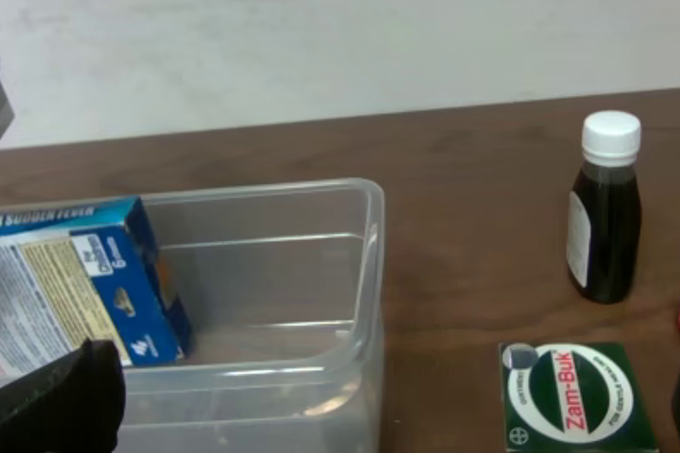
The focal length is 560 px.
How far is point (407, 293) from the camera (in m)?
0.367
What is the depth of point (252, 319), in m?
0.348
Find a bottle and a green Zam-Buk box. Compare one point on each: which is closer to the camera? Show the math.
Bottle: at (603, 216), depth ≈ 30.9 cm
Green Zam-Buk box: at (581, 440), depth ≈ 23.7 cm
Comparison: 23.7 < 30.9
Answer: green Zam-Buk box
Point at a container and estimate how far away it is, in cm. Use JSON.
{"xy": [252, 421], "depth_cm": 20.2}
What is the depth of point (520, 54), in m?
0.573
